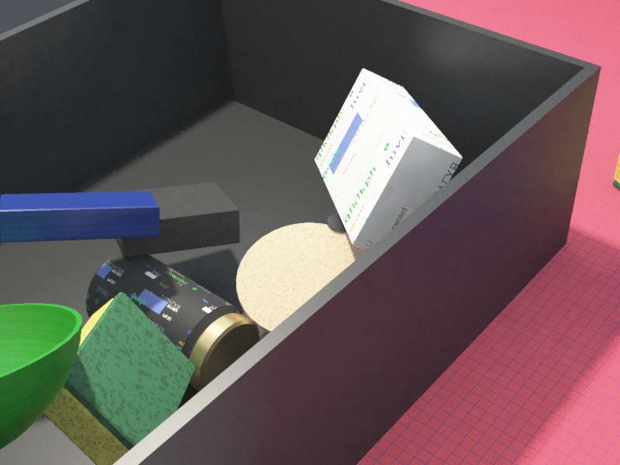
Point x=332, y=442 and the jar located at x=177, y=312 are 14.4cm apart.
Point x=24, y=282 and the box located at x=187, y=221 are 17.2cm apart.
The sponge located at x=119, y=383 and point x=244, y=232 are 28.1cm apart.
Point x=511, y=123 and point x=76, y=181 are 39.8cm apart.
Point x=332, y=5 and point x=503, y=23 are 35.9cm apart.
